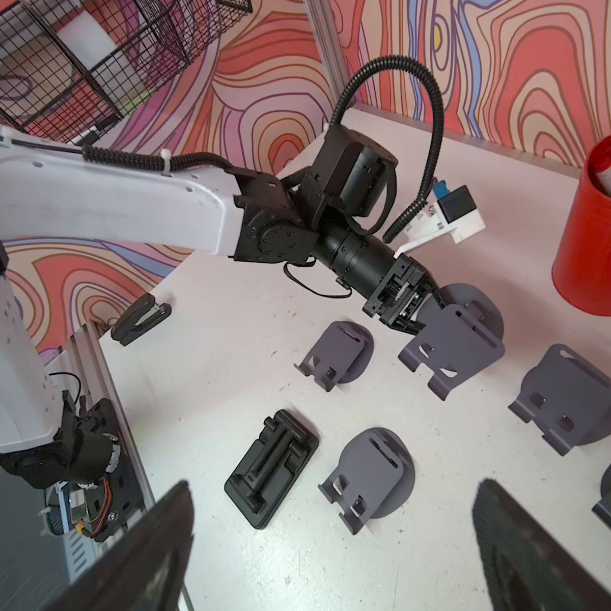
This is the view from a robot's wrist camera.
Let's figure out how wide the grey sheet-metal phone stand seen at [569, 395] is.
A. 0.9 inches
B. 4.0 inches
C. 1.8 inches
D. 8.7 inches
B

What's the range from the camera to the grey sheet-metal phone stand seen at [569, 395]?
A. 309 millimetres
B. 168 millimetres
A

